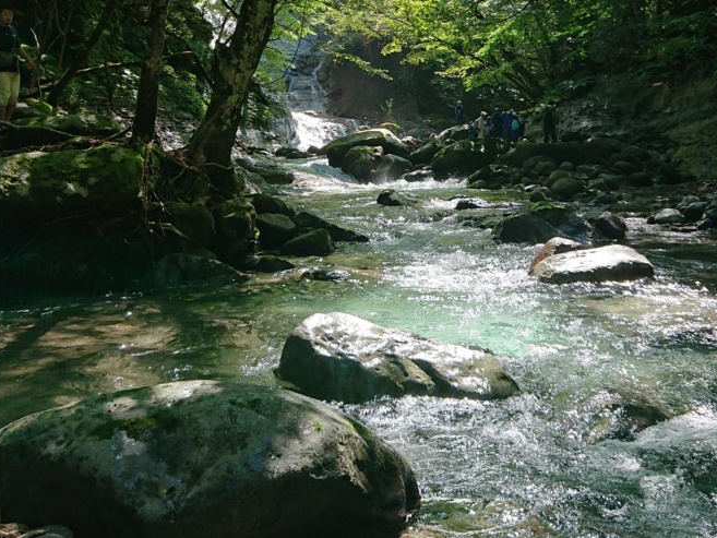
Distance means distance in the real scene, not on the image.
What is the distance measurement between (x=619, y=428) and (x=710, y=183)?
14.4 m

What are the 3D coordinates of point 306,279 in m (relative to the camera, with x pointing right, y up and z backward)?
(-0.71, -0.15, -8.27)

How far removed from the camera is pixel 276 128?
93.1 feet

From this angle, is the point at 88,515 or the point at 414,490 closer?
the point at 88,515

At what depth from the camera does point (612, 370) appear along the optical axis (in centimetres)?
507

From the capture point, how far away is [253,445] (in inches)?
108

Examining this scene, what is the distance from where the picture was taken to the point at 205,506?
8.28ft

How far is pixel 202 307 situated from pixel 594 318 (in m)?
4.32

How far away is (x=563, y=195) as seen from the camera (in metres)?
16.3

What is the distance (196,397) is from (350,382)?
168cm

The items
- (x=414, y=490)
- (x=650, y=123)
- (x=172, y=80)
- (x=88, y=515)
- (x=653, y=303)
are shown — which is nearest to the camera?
(x=88, y=515)

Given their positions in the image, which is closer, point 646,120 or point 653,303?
point 653,303

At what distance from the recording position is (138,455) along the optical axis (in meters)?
2.68

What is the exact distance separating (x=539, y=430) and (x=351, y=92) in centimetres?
4091

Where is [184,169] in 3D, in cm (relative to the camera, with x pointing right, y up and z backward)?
(-255, 146, -894)

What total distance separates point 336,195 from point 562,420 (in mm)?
14043

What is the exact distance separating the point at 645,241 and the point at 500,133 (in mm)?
15657

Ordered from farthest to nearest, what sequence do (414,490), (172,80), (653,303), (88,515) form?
(172,80) > (653,303) > (414,490) > (88,515)

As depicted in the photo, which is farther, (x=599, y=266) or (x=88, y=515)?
(x=599, y=266)

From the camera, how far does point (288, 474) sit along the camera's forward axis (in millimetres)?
2659

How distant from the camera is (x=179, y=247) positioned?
8.32 metres

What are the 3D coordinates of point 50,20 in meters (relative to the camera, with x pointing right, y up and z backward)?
(-5.35, 4.32, -10.54)

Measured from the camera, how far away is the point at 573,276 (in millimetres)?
8018
